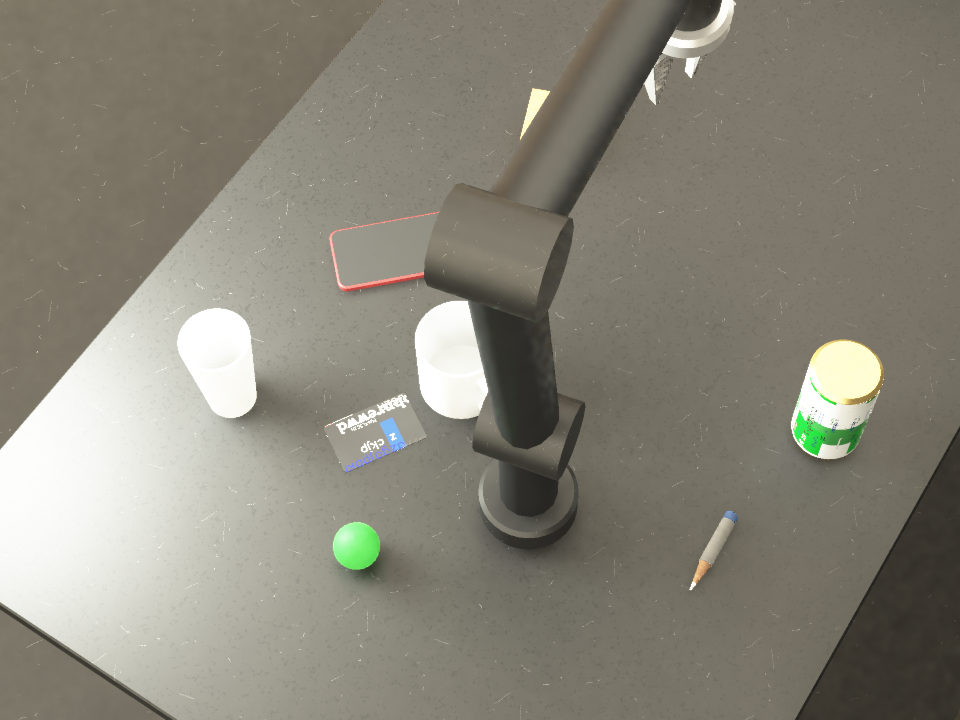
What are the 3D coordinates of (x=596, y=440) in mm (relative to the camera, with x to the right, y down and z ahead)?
(111, 77, 1585)

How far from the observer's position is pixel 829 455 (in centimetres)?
155.8

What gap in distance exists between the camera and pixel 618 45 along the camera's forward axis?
114.8cm

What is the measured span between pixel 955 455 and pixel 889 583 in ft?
0.777

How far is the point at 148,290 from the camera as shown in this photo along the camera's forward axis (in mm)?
1676

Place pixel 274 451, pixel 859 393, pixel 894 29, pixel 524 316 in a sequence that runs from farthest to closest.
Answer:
pixel 894 29, pixel 274 451, pixel 859 393, pixel 524 316

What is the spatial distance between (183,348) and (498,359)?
0.446 m

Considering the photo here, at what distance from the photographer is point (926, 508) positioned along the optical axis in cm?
245.2

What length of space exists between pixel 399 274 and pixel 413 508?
25.3cm

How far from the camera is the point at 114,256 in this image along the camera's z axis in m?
2.693

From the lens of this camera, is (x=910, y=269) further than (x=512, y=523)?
Yes

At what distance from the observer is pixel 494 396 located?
1280 millimetres

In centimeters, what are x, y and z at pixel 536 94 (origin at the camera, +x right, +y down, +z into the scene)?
(5.9, -27.8, 173.8)

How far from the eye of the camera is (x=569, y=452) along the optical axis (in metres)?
1.415

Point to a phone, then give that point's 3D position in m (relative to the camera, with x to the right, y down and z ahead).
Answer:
[381,252], at (-0.100, -0.109, 1.682)

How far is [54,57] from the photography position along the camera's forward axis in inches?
113.88

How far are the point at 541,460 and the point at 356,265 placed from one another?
0.389 meters

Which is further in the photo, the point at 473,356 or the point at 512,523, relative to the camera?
the point at 473,356

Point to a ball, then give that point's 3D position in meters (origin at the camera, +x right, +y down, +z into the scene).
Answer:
[356,546], at (-0.111, 0.168, 1.494)
